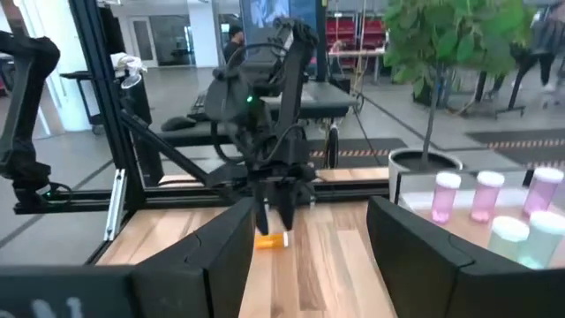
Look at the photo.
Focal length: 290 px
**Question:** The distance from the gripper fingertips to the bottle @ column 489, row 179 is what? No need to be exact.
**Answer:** 33 cm in a straight line.

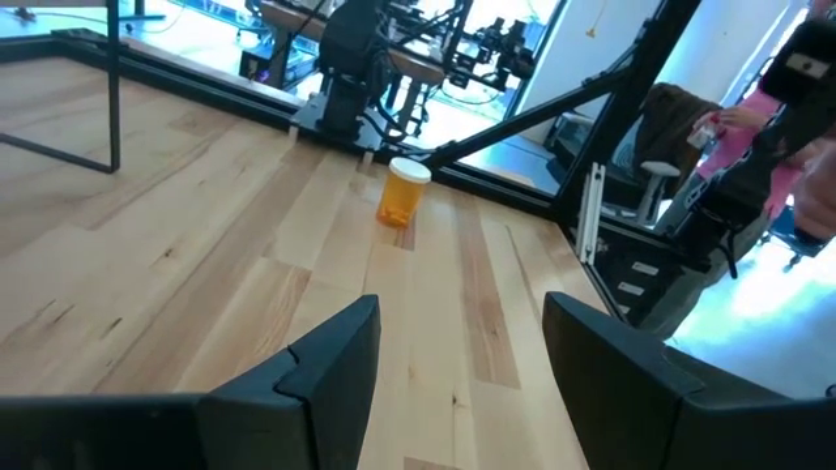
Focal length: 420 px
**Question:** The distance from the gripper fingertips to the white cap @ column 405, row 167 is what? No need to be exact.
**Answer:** 35 cm in a straight line.

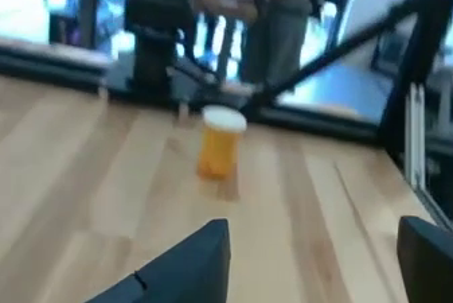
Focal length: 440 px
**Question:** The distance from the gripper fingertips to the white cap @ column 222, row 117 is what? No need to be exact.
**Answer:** 35 cm in a straight line.

